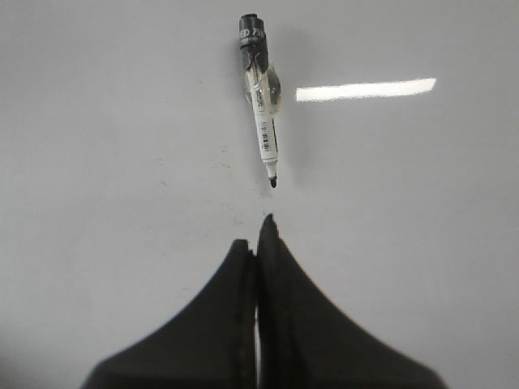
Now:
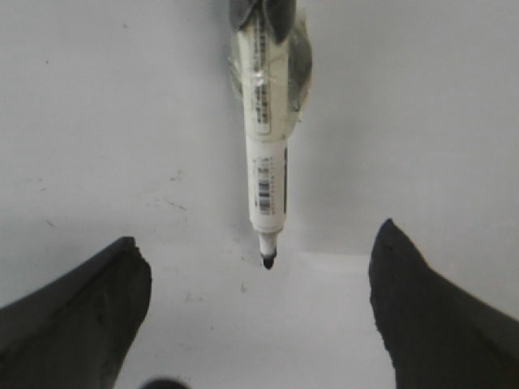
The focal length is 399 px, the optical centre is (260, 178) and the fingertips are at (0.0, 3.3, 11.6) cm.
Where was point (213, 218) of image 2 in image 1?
[244, 171]
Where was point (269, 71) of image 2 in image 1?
[260, 84]
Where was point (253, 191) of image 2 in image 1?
[260, 140]
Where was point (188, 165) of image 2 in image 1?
[230, 143]
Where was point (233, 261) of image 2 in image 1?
[257, 194]
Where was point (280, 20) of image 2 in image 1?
[262, 63]
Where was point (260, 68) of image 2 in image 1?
[257, 83]
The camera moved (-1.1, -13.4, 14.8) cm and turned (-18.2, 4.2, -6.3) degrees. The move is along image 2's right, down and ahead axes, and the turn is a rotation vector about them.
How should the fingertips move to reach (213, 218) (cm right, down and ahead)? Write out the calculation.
Same point in image 1: (244, 171)
Lens distortion: small
Without the rotation = (244, 171) rotated by (18.2, -4.2, 6.3) degrees = (221, 35)
Shift in y = 35 - 218 = -183 px
Pixels from centre = 35 - 178 = -143 px
Depth = (focal length · move down - pixels from centre · move ahead) / shift = (399 · (-13.4) - (-143) · 14.8) / (-183) = (-5346.6 - (-2116.4)) / (-183) = -3230.2 / (-183) = 17.7 cm
Right of the camera = (x - centre x) · depth / focal length = (213 - 260) · 17.7 / 399 = -2.1 cm
Down from the camera = (y - centre y) · depth / focal length = (218 - 178) · 17.7 / 399 = 1.8 cm
Offset = (right, down, depth) - fingertips = (-2.1, 1.8, 17.7) - (0.0, 3.3, 11.6) = (-2.1, -1.5, 6.1) cm
Is that point where the fingertips would close? no
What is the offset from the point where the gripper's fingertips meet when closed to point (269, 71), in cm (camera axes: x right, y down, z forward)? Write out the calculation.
Same point in image 1: (260, 84)
Lens distortion: small
Without the rotation = (260, 84) rotated by (18.2, -4.2, 6.3) degrees = (248, -67)
Shift in y = -67 - 71 = -138 px
Pixels from centre = -67 - 178 = -245 px
Depth = (focal length · move down - pixels from centre · move ahead) / shift = (399 · (-13.4) - (-245) · 14.8) / (-138) = (-5346.6 - (-3626)) / (-138) = -1720.6 / (-138) = 12.5 cm
Right of the camera = (x - centre x) · depth / focal length = (269 - 260) · 12.5 / 399 = 0.3 cm
Down from the camera = (y - centre y) · depth / focal length = (71 - 178) · 12.5 / 399 = -3.4 cm
Offset = (right, down, depth) - fingertips = (0.3, -3.4, 12.5) - (0.0, 3.3, 11.6) = (0.3, -6.7, 0.9) cm
Is that point where the fingertips would close? no
